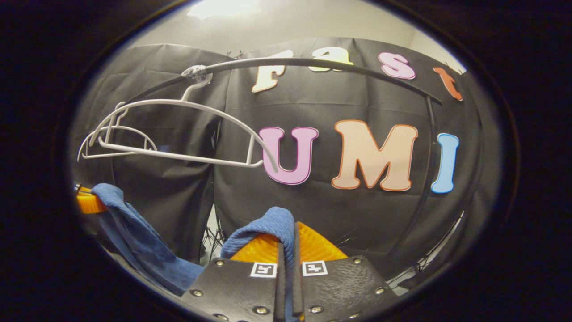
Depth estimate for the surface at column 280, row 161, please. Somewhere near 68.2 centimeters.
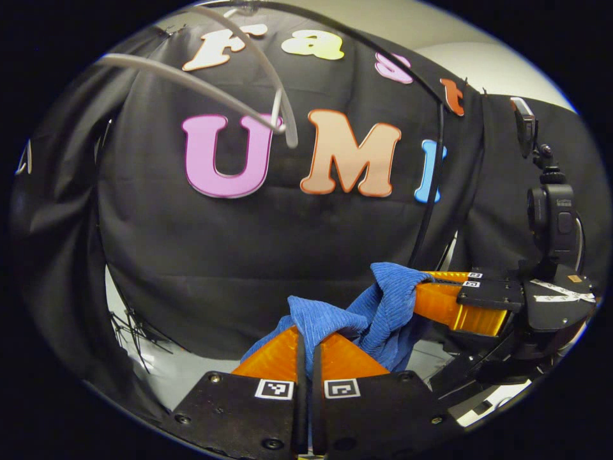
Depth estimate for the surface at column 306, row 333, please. Somewhere near 11.4 centimeters.
